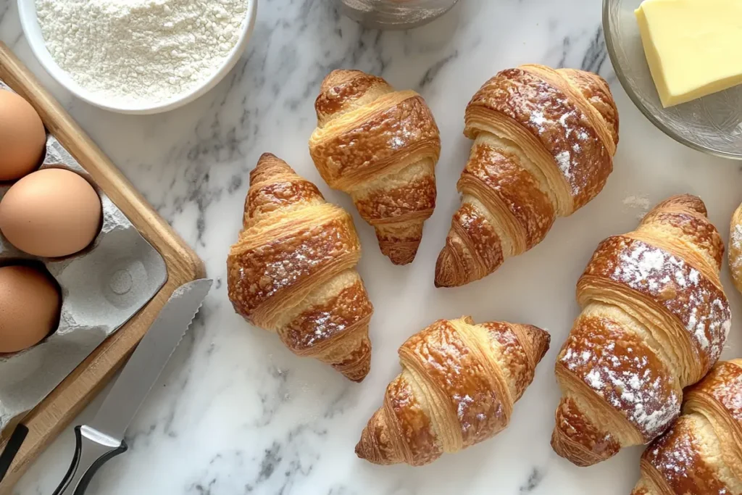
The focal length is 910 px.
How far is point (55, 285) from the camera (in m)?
0.516
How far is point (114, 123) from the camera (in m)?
0.546
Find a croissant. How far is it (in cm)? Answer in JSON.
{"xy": [640, 331], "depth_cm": 50.0}
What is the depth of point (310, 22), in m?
0.547
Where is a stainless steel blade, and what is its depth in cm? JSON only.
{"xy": [150, 359], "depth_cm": 51.9}
